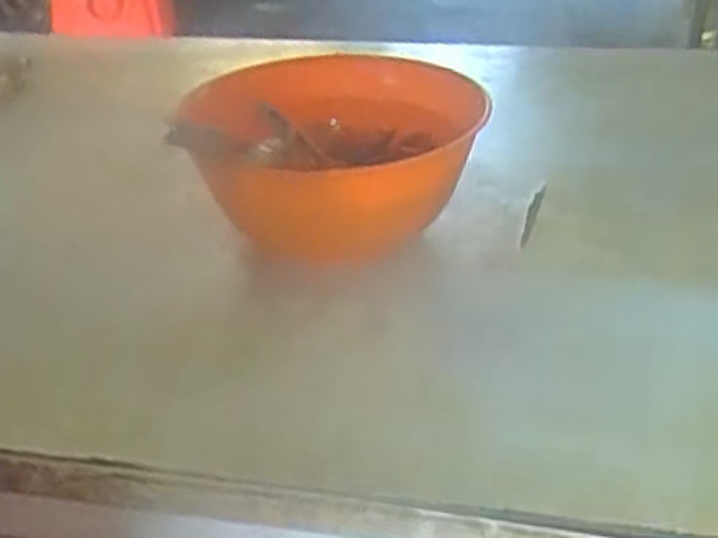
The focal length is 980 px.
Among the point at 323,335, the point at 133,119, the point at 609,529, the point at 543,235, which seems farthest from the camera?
the point at 133,119

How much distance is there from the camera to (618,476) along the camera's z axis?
1.388 feet

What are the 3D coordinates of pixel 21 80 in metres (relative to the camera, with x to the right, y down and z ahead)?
(-0.289, -0.161, 0.846)

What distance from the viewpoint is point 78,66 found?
0.892 m

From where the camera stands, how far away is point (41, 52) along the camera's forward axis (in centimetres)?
92.6

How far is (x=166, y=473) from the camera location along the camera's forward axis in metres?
0.426

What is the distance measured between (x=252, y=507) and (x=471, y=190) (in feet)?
0.996

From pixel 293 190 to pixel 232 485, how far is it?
0.159 m

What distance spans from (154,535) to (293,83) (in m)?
0.332

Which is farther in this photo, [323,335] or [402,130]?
[402,130]

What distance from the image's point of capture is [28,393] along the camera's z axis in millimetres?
625

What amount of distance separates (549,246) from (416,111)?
5.10 inches

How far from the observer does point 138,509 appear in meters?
0.441

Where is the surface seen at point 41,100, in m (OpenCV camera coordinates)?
(-0.278, -0.147, 0.864)

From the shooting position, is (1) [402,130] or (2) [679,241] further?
(1) [402,130]

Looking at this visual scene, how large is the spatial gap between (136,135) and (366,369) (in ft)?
1.215

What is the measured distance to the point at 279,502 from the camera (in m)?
0.418

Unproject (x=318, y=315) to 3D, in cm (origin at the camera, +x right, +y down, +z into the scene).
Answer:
(-2.2, 2.5, 54.1)

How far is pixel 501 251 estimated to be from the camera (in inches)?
22.90

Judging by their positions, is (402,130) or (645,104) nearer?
(402,130)

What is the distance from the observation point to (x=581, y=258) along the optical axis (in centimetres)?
56.9

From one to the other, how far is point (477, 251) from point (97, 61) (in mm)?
460

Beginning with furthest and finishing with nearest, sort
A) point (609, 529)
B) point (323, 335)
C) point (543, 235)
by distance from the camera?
1. point (543, 235)
2. point (323, 335)
3. point (609, 529)
